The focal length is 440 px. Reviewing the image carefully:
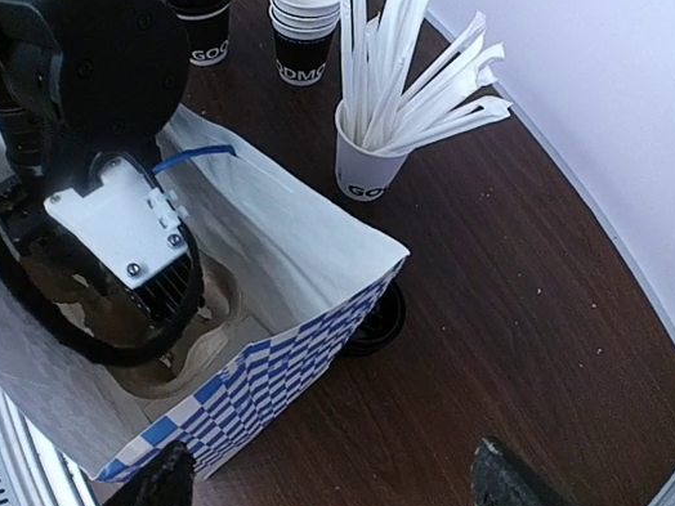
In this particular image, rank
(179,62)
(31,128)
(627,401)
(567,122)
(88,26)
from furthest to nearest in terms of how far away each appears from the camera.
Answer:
(567,122)
(627,401)
(31,128)
(179,62)
(88,26)

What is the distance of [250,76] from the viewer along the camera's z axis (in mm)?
563

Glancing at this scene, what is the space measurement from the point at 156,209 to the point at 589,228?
55.1cm

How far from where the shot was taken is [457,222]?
20.12 inches

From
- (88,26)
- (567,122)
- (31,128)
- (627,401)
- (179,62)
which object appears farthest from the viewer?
(567,122)

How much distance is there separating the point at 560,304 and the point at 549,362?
0.075 meters

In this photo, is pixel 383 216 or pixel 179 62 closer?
pixel 179 62

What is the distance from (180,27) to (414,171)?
425mm

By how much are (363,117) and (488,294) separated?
241mm

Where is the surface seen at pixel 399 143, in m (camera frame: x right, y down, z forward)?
(0.057, -0.099, 0.388)

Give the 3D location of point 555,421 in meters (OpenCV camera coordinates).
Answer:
(0.246, 0.192, 0.429)

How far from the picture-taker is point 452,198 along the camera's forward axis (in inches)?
20.60

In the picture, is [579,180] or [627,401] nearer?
[627,401]

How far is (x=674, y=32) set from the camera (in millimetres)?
351

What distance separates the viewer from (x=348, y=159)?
43.3 centimetres

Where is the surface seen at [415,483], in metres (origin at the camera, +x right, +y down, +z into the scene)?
(0.078, 0.230, 0.391)

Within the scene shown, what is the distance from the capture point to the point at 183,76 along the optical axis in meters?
0.148

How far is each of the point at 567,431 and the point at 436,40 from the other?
0.602 m

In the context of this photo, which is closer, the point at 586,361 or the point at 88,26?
the point at 88,26

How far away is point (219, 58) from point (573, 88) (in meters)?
0.504

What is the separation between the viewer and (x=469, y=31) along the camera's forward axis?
0.337m

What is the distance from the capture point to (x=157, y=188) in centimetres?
20.8

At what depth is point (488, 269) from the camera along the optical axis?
49.2cm
